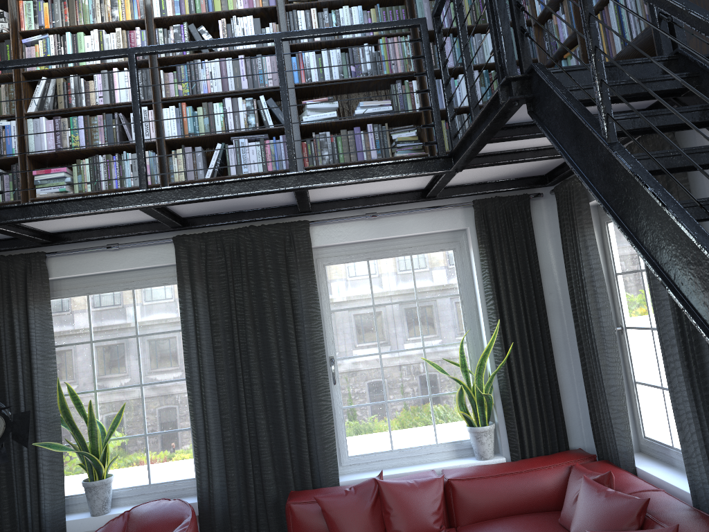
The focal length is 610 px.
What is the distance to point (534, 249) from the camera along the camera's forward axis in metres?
4.30

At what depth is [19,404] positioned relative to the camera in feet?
13.2

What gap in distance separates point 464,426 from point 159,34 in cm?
346

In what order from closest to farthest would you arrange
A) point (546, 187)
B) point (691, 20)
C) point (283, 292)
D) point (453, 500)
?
point (691, 20)
point (453, 500)
point (283, 292)
point (546, 187)

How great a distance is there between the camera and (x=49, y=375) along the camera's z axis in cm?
407

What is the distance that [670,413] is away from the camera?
3517mm

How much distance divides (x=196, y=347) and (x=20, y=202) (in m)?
1.50

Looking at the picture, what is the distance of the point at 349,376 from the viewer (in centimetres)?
437

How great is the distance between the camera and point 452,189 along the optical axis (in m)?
4.36

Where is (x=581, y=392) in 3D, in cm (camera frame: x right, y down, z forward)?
(159, 105, 428)

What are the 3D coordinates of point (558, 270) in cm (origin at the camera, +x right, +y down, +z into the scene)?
(145, 21, 438)

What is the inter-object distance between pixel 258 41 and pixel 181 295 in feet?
5.78

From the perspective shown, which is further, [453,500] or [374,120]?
[374,120]

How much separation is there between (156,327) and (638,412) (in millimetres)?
3257

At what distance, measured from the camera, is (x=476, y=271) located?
4.35 meters

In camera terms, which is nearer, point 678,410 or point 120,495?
point 678,410

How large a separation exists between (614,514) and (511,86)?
6.84 ft

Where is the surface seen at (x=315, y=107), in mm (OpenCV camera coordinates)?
(-266, -909, 4175)

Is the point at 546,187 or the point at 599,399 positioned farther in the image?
the point at 546,187

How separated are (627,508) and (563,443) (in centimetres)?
122

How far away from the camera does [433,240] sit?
177 inches

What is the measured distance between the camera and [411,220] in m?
4.38

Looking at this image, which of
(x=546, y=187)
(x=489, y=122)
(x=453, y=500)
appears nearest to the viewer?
(x=489, y=122)
